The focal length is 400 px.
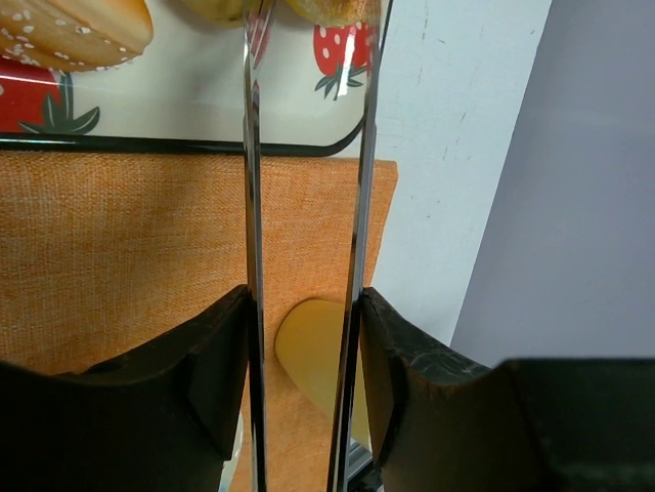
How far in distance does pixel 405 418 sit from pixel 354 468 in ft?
1.825

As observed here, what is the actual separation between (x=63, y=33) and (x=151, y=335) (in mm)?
154

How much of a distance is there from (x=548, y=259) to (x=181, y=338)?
612 mm

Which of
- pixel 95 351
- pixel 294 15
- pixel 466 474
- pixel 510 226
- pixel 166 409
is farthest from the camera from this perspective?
pixel 510 226

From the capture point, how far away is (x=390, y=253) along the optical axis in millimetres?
406

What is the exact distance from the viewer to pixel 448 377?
0.067m

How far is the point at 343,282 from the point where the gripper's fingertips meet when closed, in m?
0.192

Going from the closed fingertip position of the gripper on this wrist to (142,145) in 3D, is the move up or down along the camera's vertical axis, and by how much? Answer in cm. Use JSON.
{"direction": "up", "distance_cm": 6.3}

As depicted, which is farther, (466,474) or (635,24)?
(635,24)

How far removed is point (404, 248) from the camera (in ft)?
1.392

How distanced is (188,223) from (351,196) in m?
0.128

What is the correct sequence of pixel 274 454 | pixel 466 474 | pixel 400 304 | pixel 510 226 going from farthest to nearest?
1. pixel 510 226
2. pixel 400 304
3. pixel 274 454
4. pixel 466 474

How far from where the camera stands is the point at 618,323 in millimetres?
544

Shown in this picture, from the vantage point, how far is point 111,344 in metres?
0.205

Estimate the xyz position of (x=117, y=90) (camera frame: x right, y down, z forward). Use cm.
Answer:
(-8.6, -6.7, 16.9)

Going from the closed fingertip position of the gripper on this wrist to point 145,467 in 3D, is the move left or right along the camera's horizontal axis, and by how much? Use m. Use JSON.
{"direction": "left", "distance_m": 0.024}

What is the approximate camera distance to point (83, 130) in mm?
163

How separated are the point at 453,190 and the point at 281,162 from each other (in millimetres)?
285

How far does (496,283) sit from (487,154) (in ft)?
0.763

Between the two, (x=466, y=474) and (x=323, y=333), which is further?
(x=323, y=333)

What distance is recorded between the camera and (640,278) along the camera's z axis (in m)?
0.519

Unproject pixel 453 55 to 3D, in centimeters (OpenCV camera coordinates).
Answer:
(12.2, -17.7, 36.4)

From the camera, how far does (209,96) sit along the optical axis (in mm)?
201

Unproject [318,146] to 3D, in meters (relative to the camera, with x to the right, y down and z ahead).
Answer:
(-0.001, -0.067, 0.258)

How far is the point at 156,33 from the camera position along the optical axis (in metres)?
0.173

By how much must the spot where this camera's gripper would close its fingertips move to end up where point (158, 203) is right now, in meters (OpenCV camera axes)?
(-0.072, -0.039, 0.042)
